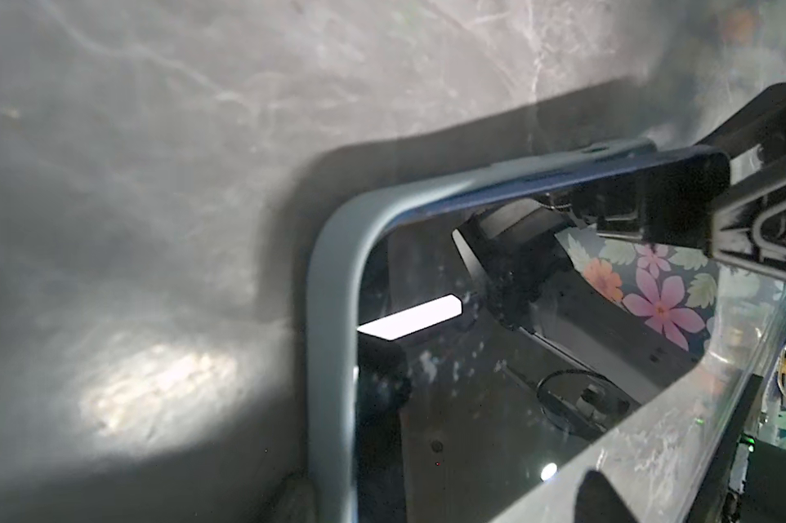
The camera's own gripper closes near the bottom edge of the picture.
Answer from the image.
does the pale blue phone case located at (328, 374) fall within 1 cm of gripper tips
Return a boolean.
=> false
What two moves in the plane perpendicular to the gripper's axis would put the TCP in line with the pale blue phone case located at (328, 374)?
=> left 2.0 cm, then up 2.1 cm
